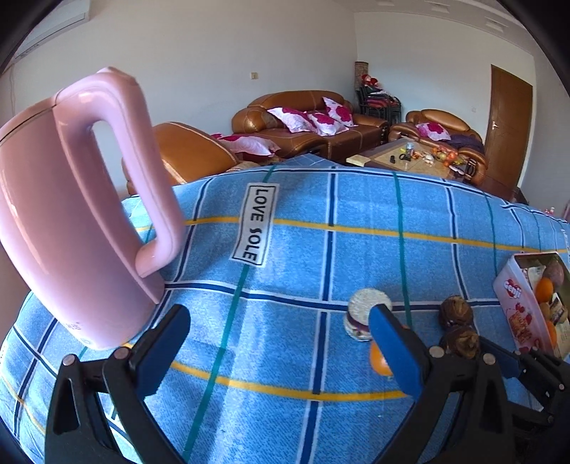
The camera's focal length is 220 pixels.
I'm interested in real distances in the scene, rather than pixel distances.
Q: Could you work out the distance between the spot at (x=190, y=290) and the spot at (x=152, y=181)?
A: I get 11.3 centimetres.
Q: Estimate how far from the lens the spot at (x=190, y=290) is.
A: I'd estimate 19.4 centimetres.
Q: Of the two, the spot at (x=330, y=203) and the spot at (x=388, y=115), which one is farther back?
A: The spot at (x=388, y=115) lies farther out.
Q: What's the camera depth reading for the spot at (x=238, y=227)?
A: 23.0 centimetres or so.
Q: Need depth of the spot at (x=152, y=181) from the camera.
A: The camera is 12.0 centimetres from the spot at (x=152, y=181).
